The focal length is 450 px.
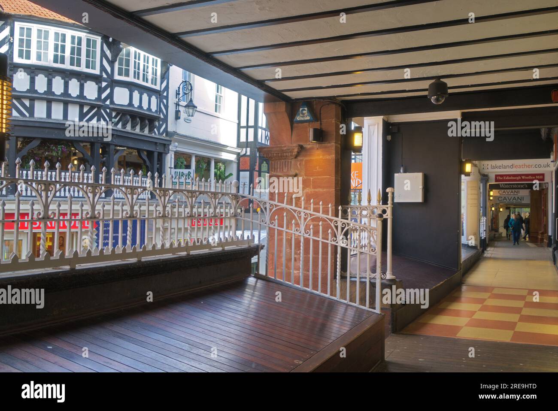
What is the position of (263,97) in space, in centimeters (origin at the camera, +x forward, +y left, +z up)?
(700, 24, 168)

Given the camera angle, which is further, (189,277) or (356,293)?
(356,293)

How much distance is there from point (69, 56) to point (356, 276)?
13.8 metres

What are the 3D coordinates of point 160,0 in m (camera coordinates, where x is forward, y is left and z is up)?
(3.89, 1.03, 1.77)

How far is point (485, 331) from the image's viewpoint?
5.75m

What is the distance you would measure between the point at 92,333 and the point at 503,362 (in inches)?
150

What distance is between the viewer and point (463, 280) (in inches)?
391

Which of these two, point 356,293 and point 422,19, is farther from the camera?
point 356,293

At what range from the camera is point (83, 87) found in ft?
52.2

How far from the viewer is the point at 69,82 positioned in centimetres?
1563

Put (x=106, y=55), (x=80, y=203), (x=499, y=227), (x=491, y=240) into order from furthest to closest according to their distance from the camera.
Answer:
(x=499, y=227), (x=491, y=240), (x=106, y=55), (x=80, y=203)

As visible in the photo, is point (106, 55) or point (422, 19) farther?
point (106, 55)

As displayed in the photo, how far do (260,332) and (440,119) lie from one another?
24.6 ft

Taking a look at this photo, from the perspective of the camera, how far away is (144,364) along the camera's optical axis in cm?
267

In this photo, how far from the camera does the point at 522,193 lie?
25.4 meters

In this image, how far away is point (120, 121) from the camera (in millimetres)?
16938

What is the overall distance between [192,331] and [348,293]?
213 cm

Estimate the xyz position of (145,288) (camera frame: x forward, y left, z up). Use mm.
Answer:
(3891, 1151, -717)

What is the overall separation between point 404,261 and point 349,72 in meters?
4.78

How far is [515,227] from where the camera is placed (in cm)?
1988

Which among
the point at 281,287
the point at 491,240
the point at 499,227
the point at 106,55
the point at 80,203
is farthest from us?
the point at 499,227

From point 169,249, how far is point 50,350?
68.3 inches

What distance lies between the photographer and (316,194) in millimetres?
7141
